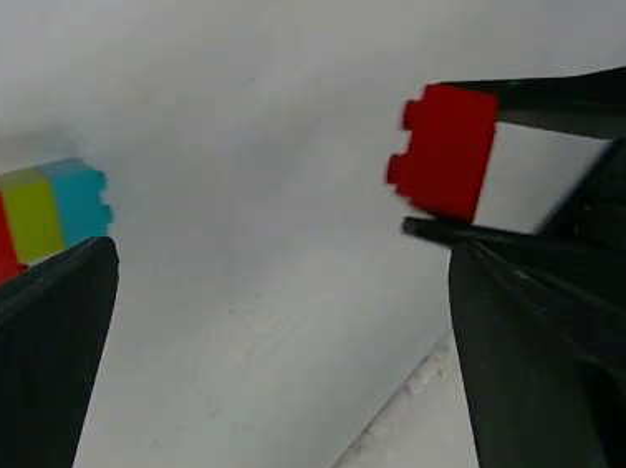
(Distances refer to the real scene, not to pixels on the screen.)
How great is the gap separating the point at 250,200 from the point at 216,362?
9.3cm

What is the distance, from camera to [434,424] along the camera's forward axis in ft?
1.630

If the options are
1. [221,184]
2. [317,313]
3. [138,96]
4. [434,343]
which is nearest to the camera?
[138,96]

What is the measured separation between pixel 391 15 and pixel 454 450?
336 millimetres

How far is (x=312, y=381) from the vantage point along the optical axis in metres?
0.413

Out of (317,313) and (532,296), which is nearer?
(532,296)

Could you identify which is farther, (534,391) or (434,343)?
(434,343)

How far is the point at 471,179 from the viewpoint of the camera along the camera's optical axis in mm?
166

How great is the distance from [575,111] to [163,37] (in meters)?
0.205

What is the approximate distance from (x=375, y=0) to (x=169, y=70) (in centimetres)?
13.7

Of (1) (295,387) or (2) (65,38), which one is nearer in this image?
(2) (65,38)

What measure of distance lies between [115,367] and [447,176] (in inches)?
8.90

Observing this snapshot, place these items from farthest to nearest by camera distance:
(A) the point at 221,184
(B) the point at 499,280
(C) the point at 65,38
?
(A) the point at 221,184 > (C) the point at 65,38 > (B) the point at 499,280

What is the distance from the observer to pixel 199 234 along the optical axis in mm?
340

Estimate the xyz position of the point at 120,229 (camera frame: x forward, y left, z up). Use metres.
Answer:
(0.313, 0.094, 0.003)

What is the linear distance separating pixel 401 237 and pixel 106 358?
202 mm

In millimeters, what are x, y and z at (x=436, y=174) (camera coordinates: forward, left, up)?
(168, -32, 16)

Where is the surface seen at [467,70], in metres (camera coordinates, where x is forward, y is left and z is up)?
(0.433, -0.105, 0.111)

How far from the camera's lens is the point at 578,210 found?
52.8 cm

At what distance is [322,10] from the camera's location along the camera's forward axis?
0.353m

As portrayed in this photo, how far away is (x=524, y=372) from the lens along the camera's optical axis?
10.0 centimetres

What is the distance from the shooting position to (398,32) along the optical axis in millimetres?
389

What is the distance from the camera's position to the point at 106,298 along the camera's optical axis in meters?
0.145
